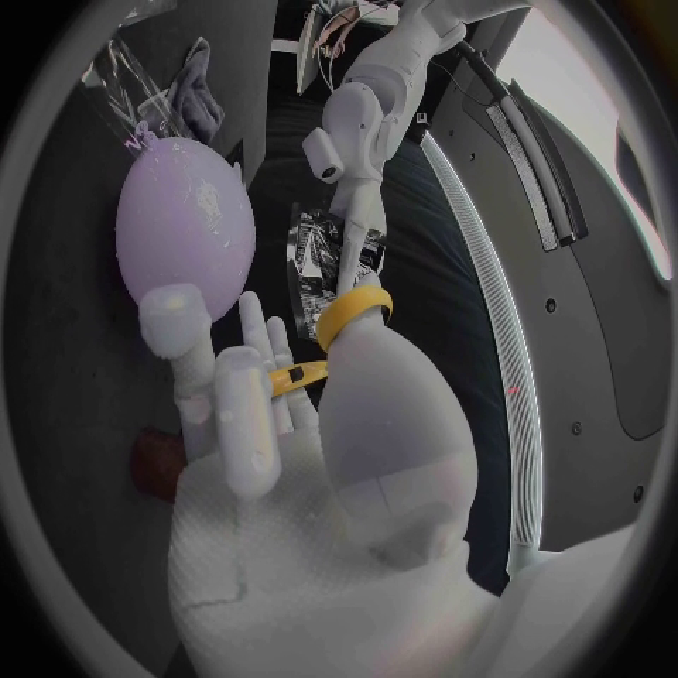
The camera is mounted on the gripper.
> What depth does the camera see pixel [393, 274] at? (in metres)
1.036
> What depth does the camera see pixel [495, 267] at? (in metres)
1.150
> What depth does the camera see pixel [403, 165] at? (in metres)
1.617
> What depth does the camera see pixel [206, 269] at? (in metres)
0.145
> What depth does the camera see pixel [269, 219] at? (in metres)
0.921
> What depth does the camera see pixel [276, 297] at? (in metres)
0.795
